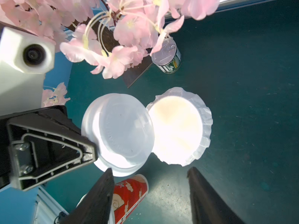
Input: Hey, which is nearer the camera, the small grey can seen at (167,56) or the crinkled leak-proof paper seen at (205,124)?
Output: crinkled leak-proof paper
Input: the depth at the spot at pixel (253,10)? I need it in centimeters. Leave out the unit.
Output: 31.0
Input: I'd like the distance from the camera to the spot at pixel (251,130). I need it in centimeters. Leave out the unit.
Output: 28.7
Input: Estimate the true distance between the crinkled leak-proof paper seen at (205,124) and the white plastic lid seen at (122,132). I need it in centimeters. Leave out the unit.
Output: 11.6
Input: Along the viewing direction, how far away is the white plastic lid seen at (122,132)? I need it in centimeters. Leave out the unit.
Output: 12.8
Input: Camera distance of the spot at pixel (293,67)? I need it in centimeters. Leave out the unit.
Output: 26.5
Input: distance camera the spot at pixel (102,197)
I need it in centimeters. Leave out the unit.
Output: 7.7
